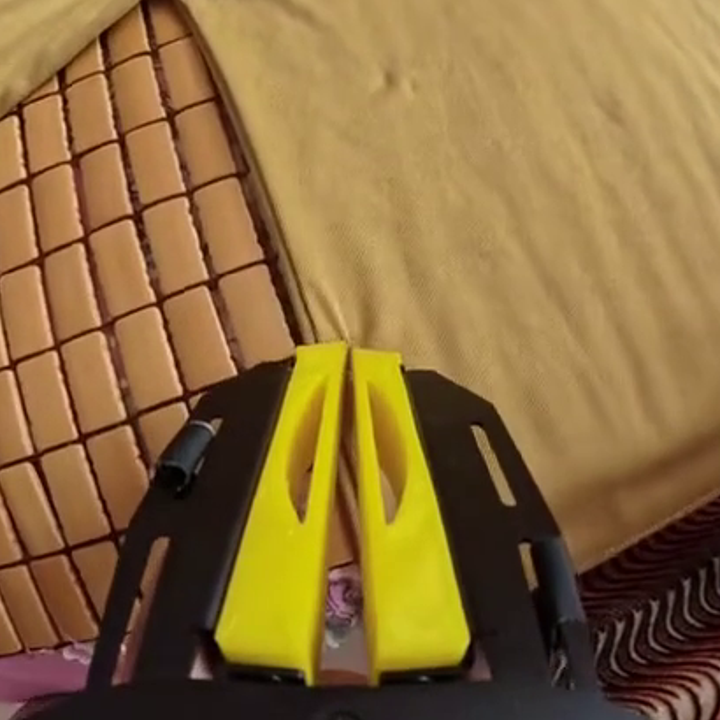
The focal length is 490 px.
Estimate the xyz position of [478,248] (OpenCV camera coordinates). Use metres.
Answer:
(0.056, -0.053, 0.227)

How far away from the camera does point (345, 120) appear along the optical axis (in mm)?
229

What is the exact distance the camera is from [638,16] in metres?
0.249

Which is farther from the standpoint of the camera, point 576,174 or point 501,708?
point 576,174

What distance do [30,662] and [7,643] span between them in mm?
19

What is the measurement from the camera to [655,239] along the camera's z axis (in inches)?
9.09

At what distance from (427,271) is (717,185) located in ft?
0.632

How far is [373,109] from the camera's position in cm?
23.1

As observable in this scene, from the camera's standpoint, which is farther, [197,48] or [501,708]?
[197,48]

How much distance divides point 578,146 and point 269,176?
163 millimetres

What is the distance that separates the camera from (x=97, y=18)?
0.223 metres

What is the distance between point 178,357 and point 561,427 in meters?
0.183

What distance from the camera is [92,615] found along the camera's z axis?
8.10 inches

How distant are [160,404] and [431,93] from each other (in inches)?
8.10

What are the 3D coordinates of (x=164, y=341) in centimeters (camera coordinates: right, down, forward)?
(-9.1, -0.8, 21.9)

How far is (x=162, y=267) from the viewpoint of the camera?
0.727 feet

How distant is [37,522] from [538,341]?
0.261 m

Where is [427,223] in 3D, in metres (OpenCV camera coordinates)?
(0.032, -0.064, 0.227)

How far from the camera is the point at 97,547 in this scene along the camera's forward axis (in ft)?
0.683

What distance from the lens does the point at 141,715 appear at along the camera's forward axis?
0.047 m
